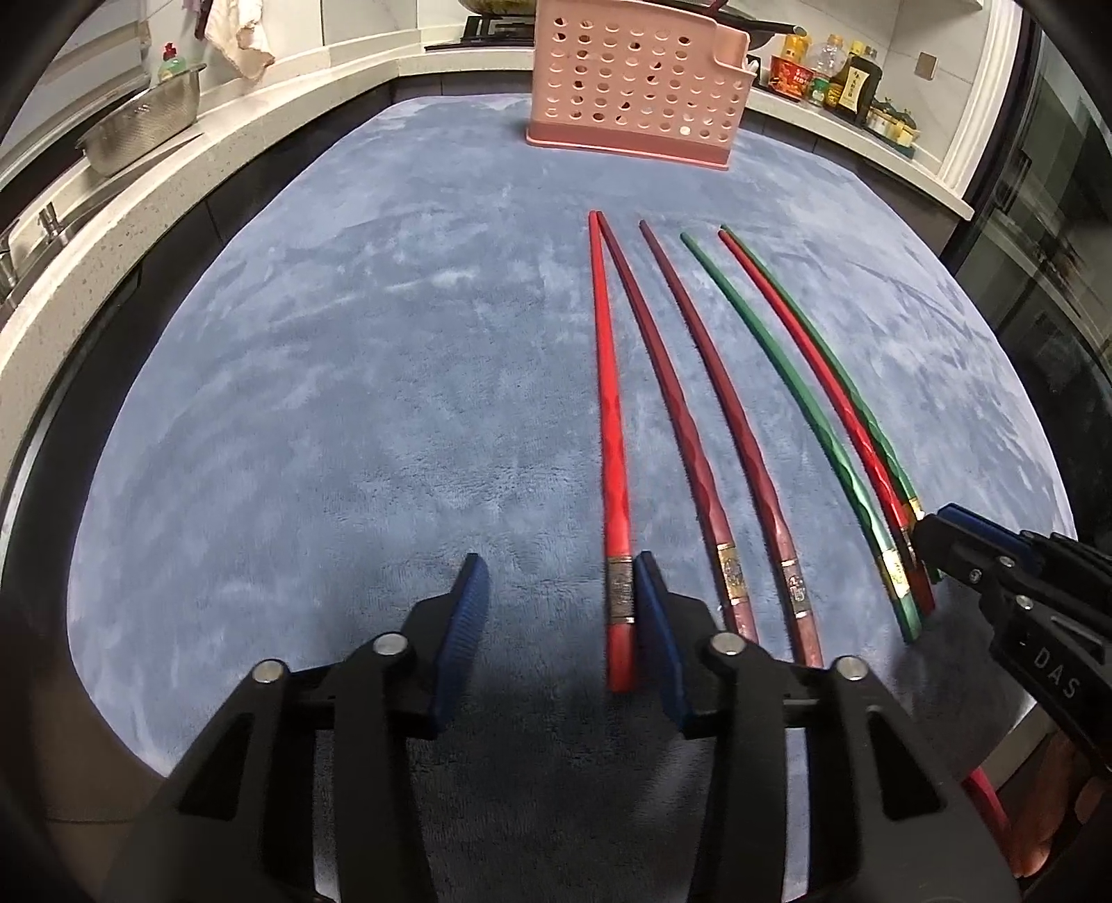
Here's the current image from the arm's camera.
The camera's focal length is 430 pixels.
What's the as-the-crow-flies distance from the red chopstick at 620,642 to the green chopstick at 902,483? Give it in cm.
Just about 14.4 cm.
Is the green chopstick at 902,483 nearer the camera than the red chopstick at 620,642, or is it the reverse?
The red chopstick is closest.
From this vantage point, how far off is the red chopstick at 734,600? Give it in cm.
Roughly 11.7 cm from the viewpoint.
